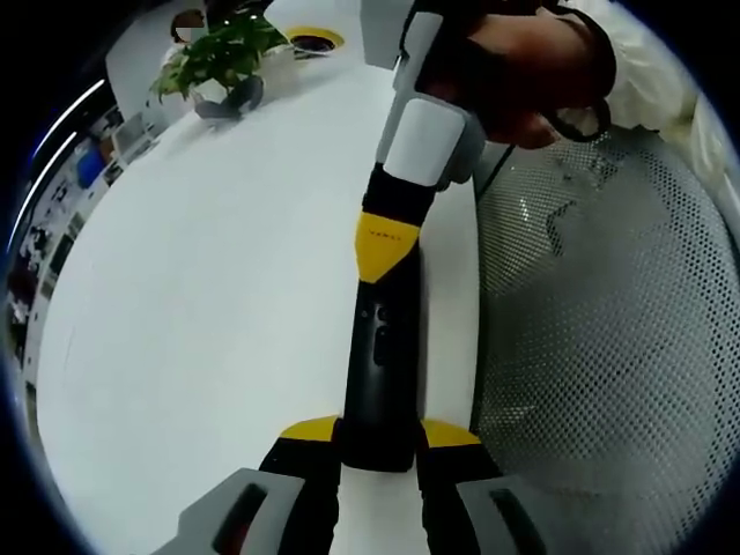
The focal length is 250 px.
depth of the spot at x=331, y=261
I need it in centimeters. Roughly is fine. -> Measured from the camera, the spot at x=331, y=261 is 17 cm away.
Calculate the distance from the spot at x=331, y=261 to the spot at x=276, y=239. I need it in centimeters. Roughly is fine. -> From the spot at x=331, y=261 to the spot at x=276, y=239 it is 6 cm.
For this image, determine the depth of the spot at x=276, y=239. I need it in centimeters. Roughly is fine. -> From where the picture was taken, the spot at x=276, y=239 is about 19 cm away.
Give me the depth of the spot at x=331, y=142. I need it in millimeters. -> The distance from the camera to the spot at x=331, y=142 is 257 mm.
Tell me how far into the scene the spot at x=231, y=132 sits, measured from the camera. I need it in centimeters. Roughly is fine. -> Measured from the camera, the spot at x=231, y=132 is 32 cm away.
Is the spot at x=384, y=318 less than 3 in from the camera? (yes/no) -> No
